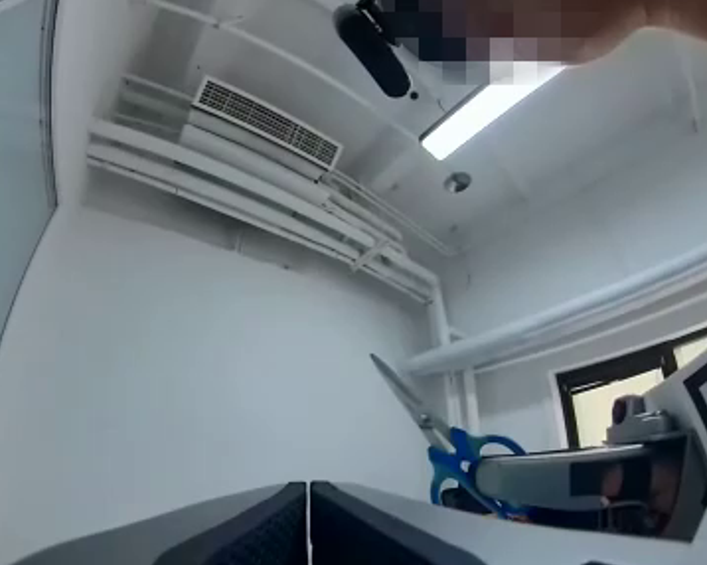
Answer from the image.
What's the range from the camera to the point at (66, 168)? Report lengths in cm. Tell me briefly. The distance from the camera to the point at (66, 168) is 103.5cm.
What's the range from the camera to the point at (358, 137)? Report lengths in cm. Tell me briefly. The distance from the camera to the point at (358, 137) is 223.6cm.
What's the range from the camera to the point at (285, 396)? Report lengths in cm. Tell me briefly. The distance from the camera to the point at (285, 396) is 173.8cm.
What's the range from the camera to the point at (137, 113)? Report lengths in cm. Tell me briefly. The distance from the camera to the point at (137, 113) is 152.6cm.
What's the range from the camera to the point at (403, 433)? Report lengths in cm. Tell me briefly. The distance from the camera to the point at (403, 433) is 226.8cm.
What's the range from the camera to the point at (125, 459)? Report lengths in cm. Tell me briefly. The distance from the camera to the point at (125, 459) is 98.3cm.
